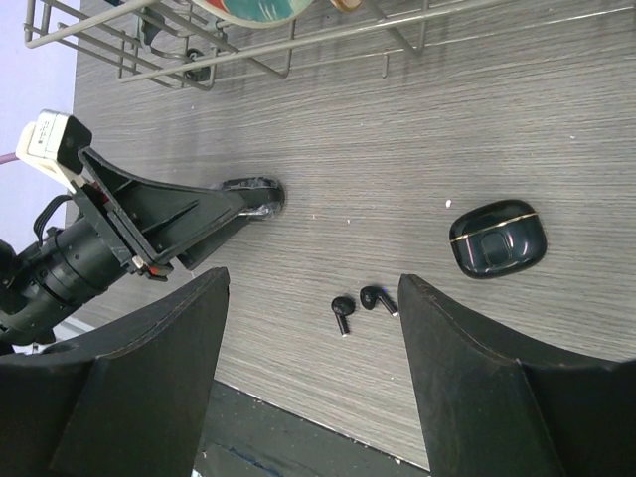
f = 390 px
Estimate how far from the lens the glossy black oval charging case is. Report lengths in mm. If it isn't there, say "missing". 230 millimetres
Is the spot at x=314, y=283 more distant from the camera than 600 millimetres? no
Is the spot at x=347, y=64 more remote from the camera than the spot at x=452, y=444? yes
